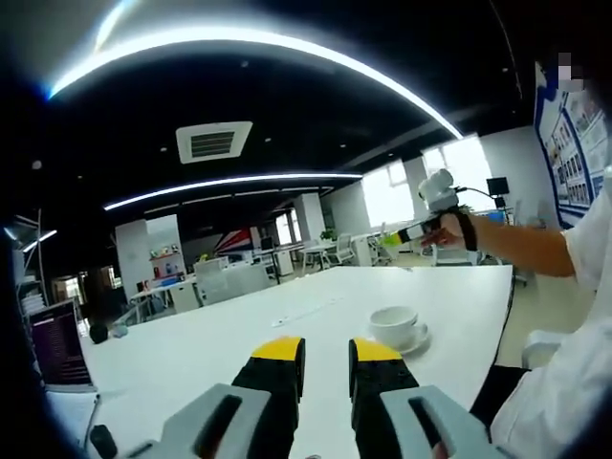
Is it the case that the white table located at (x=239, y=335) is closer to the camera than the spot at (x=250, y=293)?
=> yes
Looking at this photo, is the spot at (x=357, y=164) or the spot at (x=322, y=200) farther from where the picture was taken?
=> the spot at (x=322, y=200)
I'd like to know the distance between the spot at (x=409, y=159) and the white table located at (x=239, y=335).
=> 5.34 meters
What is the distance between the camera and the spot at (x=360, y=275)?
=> 1.07 meters
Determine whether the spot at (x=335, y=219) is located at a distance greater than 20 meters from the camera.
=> no
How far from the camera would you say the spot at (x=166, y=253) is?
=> 3.11 meters
